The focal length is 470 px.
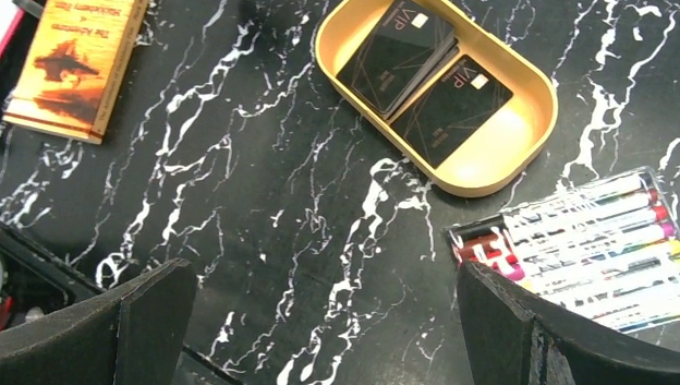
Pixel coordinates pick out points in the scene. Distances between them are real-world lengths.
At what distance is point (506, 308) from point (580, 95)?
30.7 centimetres

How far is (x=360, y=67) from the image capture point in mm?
378

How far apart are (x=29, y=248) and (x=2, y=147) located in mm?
122

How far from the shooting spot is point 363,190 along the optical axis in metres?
0.39

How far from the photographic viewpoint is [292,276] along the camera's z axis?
385 mm

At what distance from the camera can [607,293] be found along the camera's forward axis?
307 millimetres

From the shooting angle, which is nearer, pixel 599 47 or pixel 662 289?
pixel 662 289

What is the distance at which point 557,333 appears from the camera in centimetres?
8.3

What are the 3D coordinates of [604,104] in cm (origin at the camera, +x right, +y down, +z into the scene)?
(19.6, -6.5, 34.8)

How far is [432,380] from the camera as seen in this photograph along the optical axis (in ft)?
1.10

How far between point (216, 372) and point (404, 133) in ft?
0.82

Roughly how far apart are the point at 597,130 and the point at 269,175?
26.1 centimetres

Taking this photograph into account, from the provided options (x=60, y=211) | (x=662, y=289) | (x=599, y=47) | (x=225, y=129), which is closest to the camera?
(x=662, y=289)

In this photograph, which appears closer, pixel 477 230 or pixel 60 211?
pixel 477 230

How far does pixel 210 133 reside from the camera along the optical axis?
0.44m

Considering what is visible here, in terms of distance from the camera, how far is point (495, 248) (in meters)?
0.33

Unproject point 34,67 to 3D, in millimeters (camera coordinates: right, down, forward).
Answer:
(-313, -128, 490)
